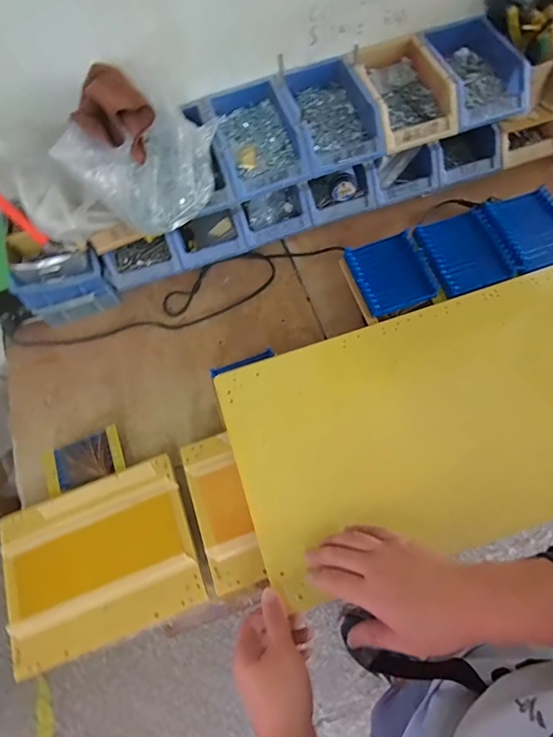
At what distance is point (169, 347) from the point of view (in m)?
0.71

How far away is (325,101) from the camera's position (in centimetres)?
69.7

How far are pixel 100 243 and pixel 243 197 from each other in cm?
23.2

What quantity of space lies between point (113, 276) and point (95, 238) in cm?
9.9

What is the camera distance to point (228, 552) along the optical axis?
54.1cm

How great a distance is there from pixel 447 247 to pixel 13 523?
2.436 ft

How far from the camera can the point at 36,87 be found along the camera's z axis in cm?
59.5

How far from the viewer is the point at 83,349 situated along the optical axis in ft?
2.40

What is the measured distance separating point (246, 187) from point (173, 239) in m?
0.17

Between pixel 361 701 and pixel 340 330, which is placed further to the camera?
pixel 361 701

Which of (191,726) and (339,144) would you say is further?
(191,726)

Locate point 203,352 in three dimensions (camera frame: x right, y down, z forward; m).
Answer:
(-0.124, -0.028, 0.708)

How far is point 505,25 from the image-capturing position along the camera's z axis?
663 mm

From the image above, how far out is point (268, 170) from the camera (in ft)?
2.11

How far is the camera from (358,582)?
38.9 cm

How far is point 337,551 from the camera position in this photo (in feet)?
1.39

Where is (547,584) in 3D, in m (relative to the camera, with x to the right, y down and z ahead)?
(0.215, 0.172, 0.330)

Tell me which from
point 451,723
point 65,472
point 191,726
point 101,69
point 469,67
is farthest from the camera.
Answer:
point 191,726

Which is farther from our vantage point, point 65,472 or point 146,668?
point 146,668

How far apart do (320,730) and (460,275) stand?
4.108ft

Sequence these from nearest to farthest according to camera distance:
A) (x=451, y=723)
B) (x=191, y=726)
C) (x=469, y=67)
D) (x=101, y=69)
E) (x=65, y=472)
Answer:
(x=451, y=723) → (x=101, y=69) → (x=65, y=472) → (x=469, y=67) → (x=191, y=726)

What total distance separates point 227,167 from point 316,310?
266 mm

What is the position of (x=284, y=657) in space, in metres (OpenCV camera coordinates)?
(0.007, 0.280, 0.402)
